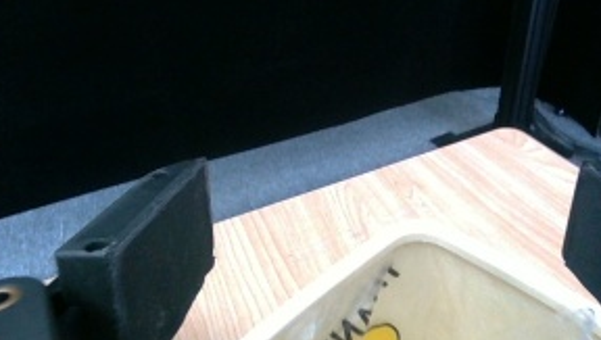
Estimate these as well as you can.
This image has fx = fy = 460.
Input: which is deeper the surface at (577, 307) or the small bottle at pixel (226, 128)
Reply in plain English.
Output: I can't see the small bottle here.
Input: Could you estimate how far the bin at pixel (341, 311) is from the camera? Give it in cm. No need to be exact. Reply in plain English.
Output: Its depth is about 24 centimetres.
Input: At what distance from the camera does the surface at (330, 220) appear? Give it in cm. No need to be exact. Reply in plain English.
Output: Estimated at 47 centimetres.
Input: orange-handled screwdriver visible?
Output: no
